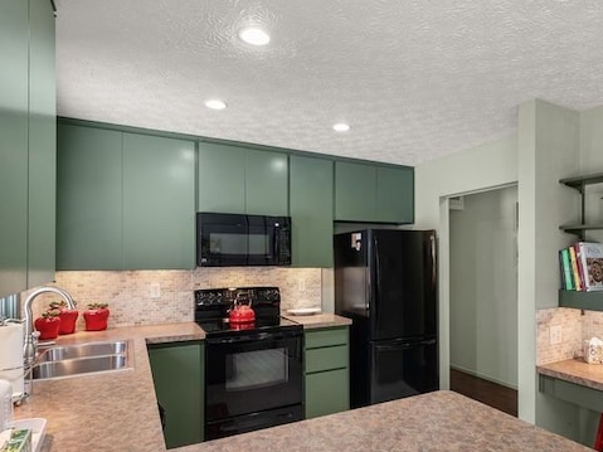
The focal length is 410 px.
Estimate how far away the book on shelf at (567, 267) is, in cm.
256.3
